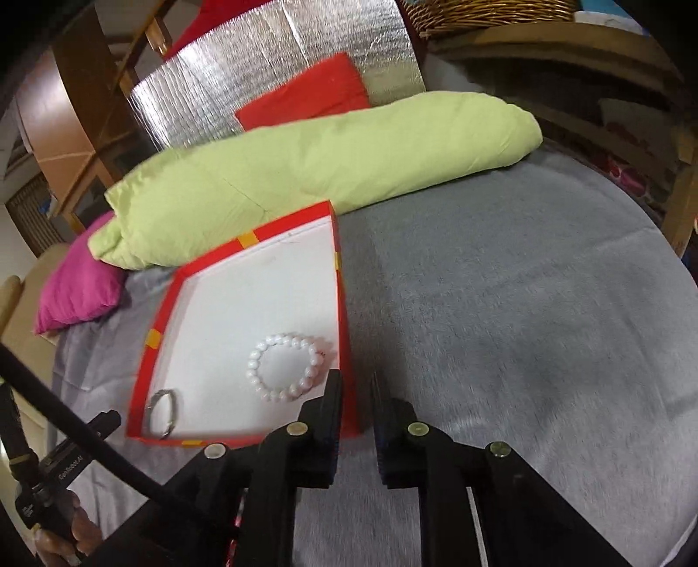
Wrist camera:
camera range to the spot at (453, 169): 0.292 m
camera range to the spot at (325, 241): 0.300 m
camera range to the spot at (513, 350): 0.161 m
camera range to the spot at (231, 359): 0.233 m
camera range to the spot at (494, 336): 0.172 m
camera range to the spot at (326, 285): 0.252 m
